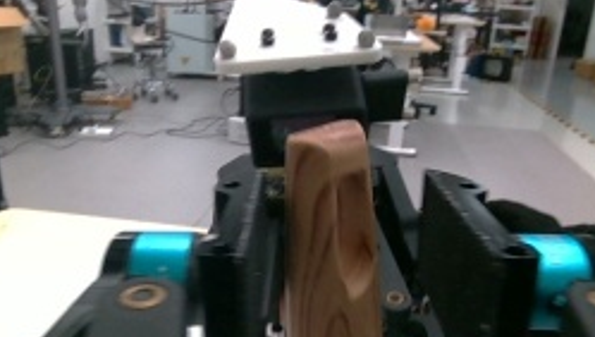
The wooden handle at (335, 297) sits 4.1 inches from the camera.
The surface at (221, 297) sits 3.0 inches from the camera.
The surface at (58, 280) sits 21.9 inches from the camera.
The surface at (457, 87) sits 187.4 inches from the camera.
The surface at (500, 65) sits 212.5 inches from the camera.
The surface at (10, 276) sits 22.2 inches from the camera.
